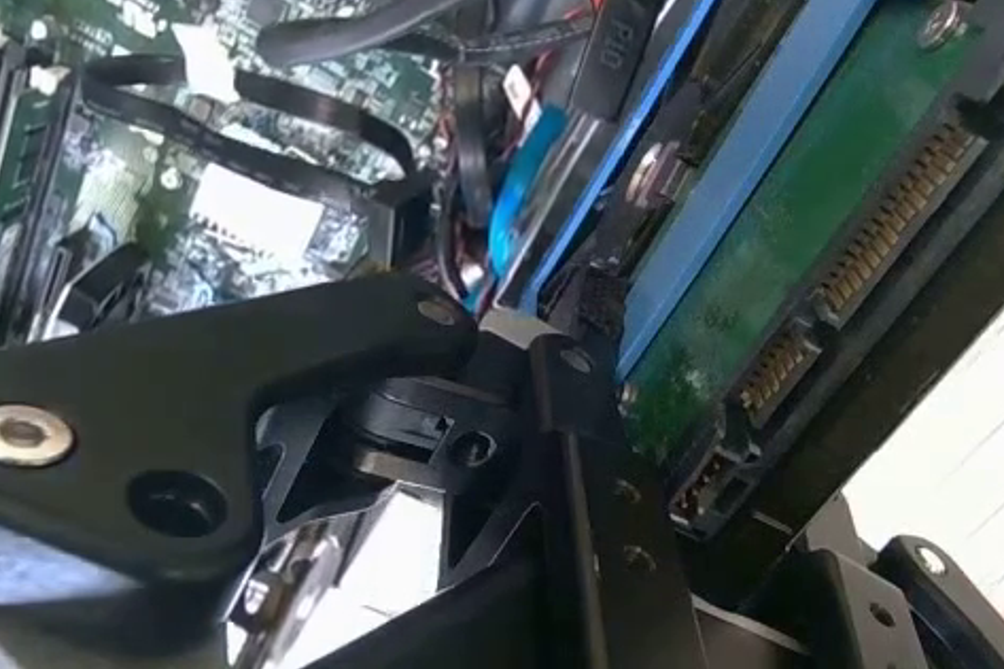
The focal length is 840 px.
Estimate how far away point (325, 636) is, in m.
0.26
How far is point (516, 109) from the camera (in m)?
0.27
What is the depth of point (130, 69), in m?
0.20
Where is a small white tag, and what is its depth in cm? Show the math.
Position in the image: (211, 75)
Opposite edges: (197, 25), (217, 101)
Apparent size = √((217 - 197)² + (101 - 25)²) = 79 px
Real size ≈ 1.9 cm
Depth = focal length · real size / apparent size = 840 · 1.9 / 79 = 20.2 cm
